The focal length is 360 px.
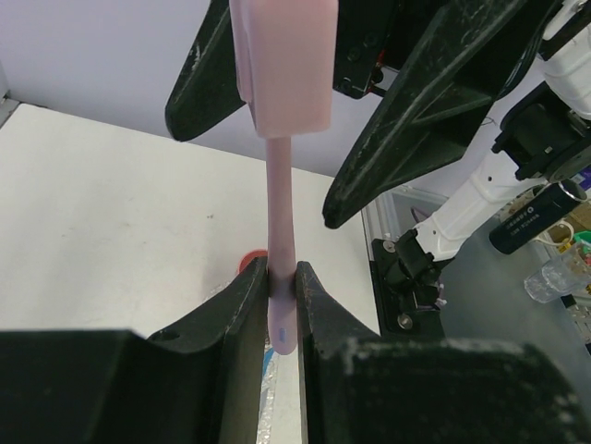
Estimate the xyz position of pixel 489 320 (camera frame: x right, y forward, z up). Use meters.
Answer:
(0.403, 0.738, -0.193)

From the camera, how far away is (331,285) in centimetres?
66.4

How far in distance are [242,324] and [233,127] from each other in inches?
29.11

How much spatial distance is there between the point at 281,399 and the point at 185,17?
24.81 inches

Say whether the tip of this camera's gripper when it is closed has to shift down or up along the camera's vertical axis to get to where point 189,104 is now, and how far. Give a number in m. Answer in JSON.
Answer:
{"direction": "up", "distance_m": 0.058}

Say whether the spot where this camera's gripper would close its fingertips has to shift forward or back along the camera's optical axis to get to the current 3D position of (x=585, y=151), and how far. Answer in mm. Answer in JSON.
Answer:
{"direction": "forward", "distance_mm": 237}

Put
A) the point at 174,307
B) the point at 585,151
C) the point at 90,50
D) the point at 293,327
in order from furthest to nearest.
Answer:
the point at 90,50 > the point at 174,307 > the point at 585,151 > the point at 293,327

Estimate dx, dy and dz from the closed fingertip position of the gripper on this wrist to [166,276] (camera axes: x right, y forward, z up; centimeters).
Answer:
(-19.5, 42.1, -6.1)

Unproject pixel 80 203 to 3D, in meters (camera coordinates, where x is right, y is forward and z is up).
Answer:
(-0.352, 0.597, 0.037)

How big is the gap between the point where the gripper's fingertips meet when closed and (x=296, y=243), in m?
0.546

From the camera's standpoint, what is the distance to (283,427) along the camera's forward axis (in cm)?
49.5

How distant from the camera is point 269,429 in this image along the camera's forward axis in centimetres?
48.7

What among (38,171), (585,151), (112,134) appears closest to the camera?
(585,151)

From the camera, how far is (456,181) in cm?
91.3

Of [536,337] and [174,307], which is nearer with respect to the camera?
[174,307]

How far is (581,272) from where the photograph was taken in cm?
76.3

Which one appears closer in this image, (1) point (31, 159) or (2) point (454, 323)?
(1) point (31, 159)

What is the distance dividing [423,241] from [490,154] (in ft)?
0.584

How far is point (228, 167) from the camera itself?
0.758 m

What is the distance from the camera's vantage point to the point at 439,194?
37.27 inches

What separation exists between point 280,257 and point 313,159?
0.753 meters

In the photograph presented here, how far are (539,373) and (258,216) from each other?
2.229ft

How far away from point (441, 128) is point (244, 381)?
121 millimetres

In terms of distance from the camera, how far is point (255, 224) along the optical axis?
69.0 centimetres

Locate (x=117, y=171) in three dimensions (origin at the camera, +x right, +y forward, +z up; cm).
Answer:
(-32.1, 66.0, 9.9)

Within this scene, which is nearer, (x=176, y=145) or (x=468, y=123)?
(x=468, y=123)

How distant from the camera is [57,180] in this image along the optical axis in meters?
0.609
